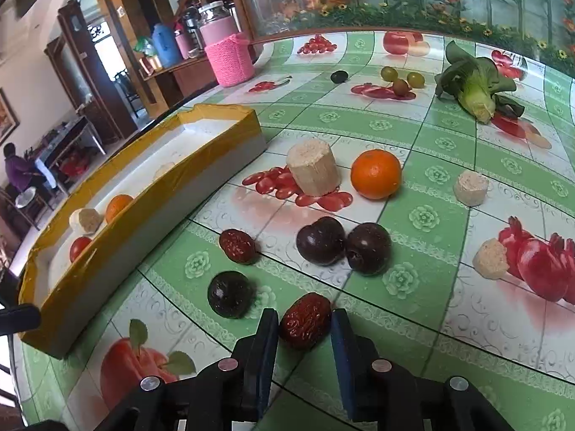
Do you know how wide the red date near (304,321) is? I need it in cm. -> 2.9 cm
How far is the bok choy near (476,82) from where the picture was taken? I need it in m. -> 0.198 m
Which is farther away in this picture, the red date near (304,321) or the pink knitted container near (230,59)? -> the pink knitted container
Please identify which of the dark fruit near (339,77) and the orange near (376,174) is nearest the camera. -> the orange
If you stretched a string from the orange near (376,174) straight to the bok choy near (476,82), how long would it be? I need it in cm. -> 21.5 cm
